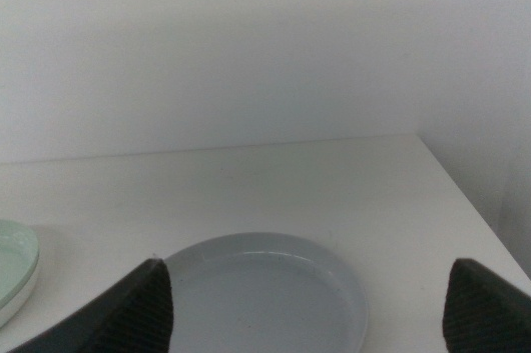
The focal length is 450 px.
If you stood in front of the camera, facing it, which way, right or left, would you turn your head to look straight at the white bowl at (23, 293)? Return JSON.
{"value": "right"}
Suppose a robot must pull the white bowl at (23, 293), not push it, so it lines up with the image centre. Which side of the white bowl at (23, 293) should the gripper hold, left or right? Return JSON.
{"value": "right"}
